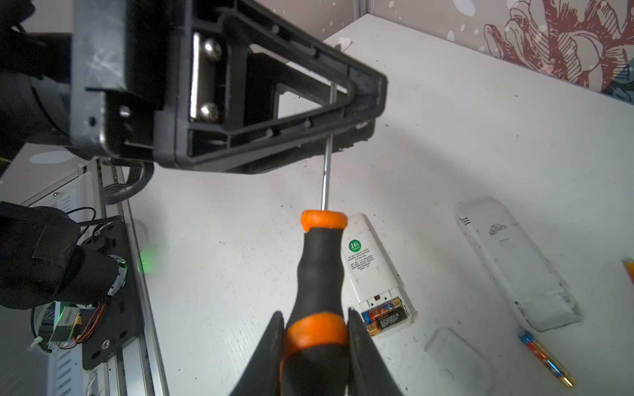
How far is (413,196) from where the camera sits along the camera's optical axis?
12.37 inches

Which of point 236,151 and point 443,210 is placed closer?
point 236,151

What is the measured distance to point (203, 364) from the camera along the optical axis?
257mm

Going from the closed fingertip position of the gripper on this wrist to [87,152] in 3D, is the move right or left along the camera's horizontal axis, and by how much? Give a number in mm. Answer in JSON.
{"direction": "left", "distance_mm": 79}

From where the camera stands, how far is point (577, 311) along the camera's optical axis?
213 millimetres

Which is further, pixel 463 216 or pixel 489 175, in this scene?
pixel 489 175

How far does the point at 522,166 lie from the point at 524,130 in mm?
66

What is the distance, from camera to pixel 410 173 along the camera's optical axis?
33.4 cm

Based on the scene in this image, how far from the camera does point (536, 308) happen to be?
0.713ft

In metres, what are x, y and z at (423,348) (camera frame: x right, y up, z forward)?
(0.110, -0.148, 0.228)

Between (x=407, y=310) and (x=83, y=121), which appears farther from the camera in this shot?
(x=407, y=310)

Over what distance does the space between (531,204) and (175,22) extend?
385 millimetres

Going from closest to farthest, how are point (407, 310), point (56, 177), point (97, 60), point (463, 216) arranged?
point (97, 60) < point (407, 310) < point (463, 216) < point (56, 177)

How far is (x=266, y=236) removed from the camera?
0.325m

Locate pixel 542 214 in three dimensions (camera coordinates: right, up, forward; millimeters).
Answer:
(276, -23, 271)

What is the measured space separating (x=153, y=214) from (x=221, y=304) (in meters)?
0.213

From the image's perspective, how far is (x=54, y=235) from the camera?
0.242 metres

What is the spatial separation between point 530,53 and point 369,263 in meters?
0.491

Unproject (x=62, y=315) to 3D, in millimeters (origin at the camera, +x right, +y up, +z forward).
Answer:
(-338, -151, 297)

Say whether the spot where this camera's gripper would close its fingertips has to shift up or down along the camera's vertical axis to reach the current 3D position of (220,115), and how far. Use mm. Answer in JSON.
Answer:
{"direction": "up", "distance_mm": 79}

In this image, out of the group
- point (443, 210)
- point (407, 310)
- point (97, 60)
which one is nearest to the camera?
point (97, 60)

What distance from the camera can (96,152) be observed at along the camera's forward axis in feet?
0.249

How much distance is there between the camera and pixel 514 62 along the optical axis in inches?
17.29

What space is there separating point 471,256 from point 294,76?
27.2 centimetres

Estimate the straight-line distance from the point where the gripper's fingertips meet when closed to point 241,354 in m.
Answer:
0.218

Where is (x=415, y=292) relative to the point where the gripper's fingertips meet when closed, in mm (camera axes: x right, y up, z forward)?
(115, -55, 161)

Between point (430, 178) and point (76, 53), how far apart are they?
1.152ft
